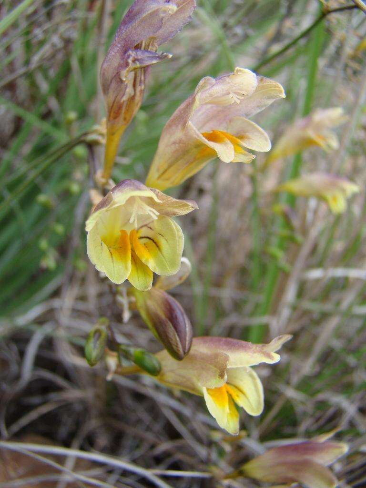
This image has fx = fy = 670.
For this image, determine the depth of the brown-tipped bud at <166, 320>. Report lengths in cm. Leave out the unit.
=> 13.6
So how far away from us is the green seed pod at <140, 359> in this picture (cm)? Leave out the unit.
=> 14.1
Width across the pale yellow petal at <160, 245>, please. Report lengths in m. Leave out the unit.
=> 0.010
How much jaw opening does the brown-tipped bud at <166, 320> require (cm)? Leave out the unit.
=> 0.8
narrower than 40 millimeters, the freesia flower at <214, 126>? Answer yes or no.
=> yes
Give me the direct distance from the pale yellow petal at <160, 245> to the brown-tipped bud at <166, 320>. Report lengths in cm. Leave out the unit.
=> 1.7
